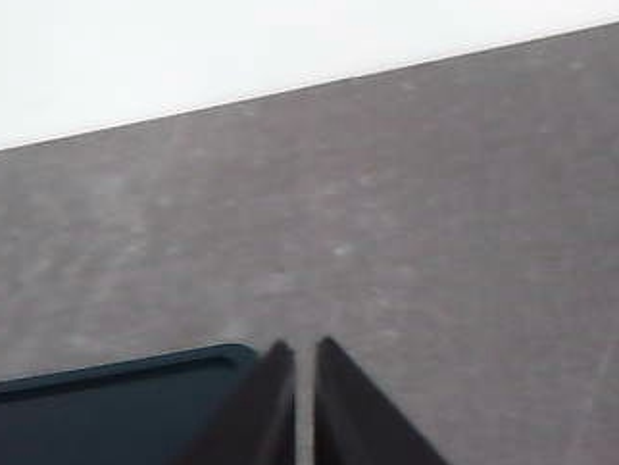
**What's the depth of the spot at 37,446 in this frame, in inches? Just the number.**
17.4

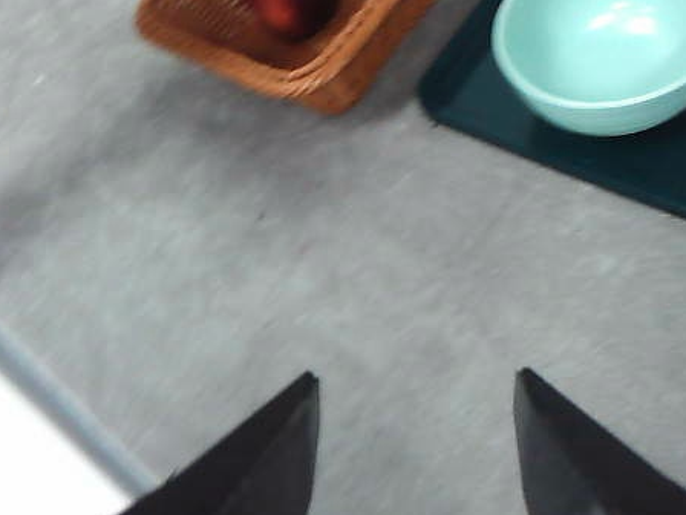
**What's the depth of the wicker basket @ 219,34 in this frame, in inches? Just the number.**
20.8

